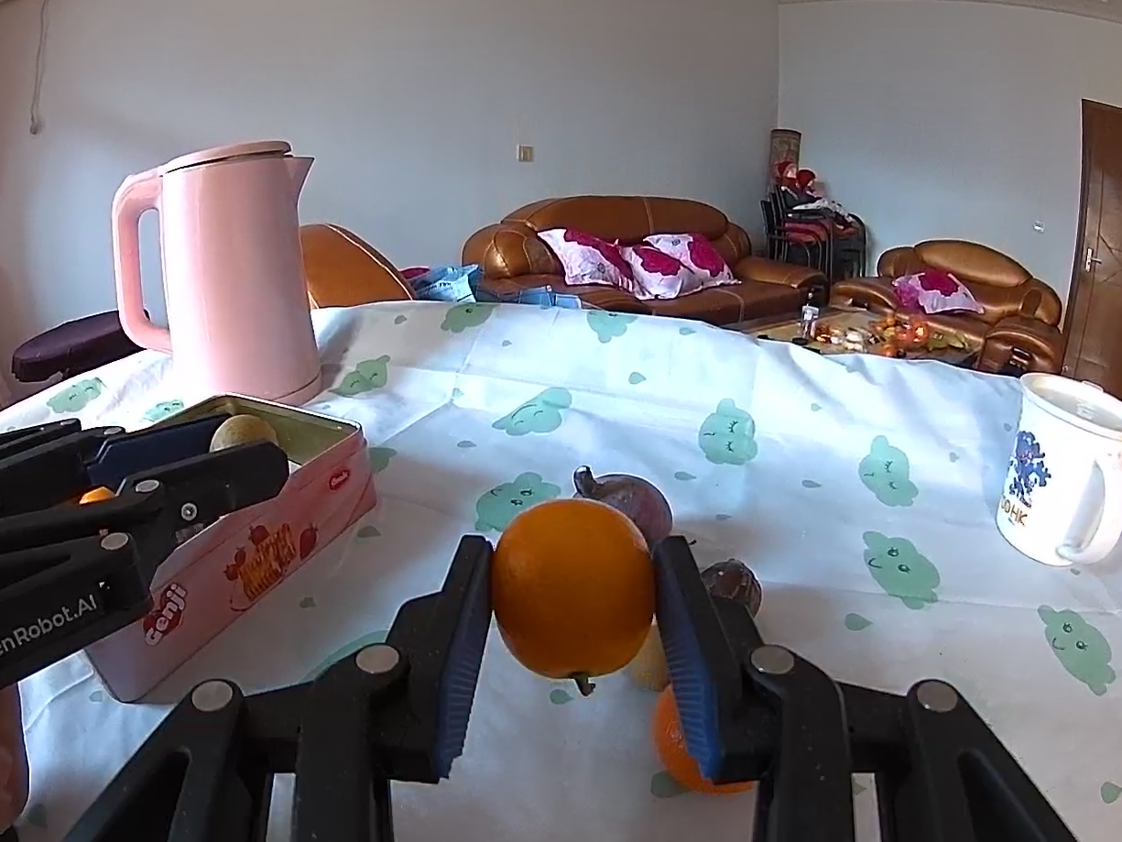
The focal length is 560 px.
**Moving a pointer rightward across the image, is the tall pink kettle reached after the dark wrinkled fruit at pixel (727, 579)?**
no

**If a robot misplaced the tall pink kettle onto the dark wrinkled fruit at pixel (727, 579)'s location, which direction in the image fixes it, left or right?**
left

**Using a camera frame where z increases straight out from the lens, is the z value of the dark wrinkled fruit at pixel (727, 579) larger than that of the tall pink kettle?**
no

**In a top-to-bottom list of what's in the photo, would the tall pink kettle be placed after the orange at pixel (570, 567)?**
no

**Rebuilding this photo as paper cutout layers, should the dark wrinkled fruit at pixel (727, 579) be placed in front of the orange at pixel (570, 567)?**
no

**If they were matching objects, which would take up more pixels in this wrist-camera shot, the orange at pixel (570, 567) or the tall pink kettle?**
the orange

